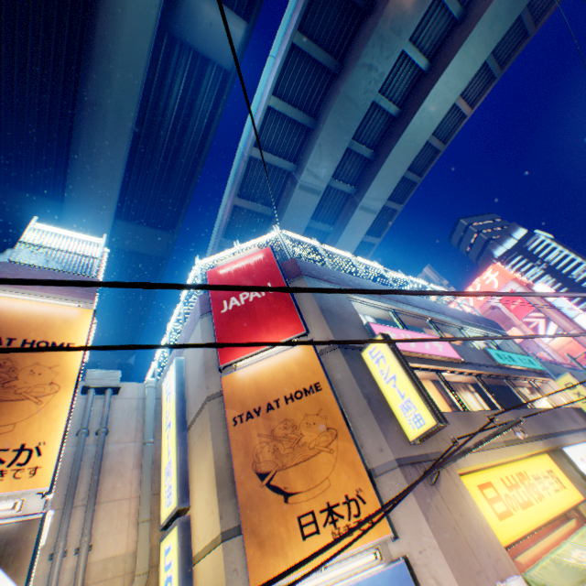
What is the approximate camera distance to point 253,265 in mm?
10711

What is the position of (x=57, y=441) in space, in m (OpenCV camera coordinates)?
(-4.38, 2.77, 5.45)

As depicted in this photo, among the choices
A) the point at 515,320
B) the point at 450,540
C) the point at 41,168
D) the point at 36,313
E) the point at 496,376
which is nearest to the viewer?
the point at 450,540

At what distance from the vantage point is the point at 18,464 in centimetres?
497

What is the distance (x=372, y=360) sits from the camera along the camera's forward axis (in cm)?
782

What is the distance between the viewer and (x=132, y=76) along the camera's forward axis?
14.7m

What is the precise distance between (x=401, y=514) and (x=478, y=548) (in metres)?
1.53

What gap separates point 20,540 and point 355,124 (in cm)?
2150

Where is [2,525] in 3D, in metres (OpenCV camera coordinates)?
(-4.37, 3.49, 4.40)

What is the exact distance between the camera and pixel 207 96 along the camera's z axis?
17.7m

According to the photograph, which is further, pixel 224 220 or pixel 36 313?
pixel 224 220

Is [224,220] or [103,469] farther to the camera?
[224,220]

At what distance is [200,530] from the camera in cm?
661

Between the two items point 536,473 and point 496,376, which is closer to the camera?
point 536,473

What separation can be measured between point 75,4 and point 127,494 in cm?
2070

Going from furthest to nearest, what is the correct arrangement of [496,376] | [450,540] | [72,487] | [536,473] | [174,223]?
1. [174,223]
2. [496,376]
3. [536,473]
4. [72,487]
5. [450,540]

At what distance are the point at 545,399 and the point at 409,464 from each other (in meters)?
13.9

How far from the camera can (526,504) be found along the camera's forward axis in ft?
23.5

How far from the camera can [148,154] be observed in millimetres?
18672

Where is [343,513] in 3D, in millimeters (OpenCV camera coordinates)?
(937, 4060, 5402)

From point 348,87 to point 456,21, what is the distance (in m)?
8.07

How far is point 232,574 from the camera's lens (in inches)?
212

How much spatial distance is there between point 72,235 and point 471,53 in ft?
76.2
